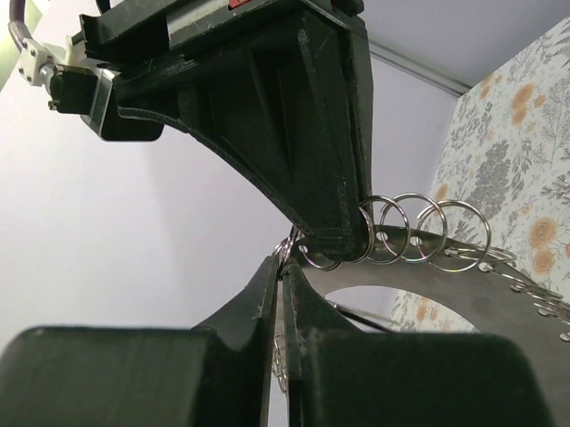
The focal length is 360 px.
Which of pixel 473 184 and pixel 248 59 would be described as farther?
pixel 473 184

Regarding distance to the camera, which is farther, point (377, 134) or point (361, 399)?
point (377, 134)

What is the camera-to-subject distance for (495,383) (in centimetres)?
3.1

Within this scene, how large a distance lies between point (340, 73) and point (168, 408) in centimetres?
10.6

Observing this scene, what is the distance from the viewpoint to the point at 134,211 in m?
0.727

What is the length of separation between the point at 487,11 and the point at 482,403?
2.717ft

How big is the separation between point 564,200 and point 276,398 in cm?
59.7

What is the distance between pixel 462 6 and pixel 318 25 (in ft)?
2.421

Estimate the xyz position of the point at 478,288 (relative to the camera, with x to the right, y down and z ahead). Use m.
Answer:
(0.090, 0.035, 0.166)

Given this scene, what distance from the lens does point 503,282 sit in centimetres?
16.3

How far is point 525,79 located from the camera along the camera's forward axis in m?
0.611

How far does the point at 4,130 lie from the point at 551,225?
0.945 m

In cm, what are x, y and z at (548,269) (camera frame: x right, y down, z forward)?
(30.5, 6.4, 41.2)

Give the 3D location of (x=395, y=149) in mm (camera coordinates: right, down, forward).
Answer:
(254, -147, 832)

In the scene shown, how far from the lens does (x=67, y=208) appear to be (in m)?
0.708

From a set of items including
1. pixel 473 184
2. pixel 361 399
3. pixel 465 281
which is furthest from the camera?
pixel 473 184

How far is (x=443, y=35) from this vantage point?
2.475 feet

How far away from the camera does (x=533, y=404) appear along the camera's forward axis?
31 millimetres

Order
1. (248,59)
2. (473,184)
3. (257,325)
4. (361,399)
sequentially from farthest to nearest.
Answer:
(473,184)
(248,59)
(257,325)
(361,399)

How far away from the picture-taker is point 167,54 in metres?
0.133

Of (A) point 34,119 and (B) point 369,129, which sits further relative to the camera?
(A) point 34,119

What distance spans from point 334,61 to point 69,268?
0.741 m

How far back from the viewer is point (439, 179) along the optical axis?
77.1 centimetres
